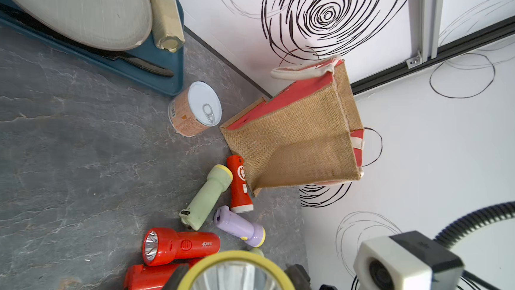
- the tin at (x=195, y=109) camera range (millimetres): 327
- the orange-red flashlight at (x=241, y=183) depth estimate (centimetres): 41.9
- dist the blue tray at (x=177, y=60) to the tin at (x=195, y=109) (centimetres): 13.2
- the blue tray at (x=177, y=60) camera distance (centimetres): 39.1
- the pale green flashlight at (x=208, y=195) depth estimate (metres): 0.348
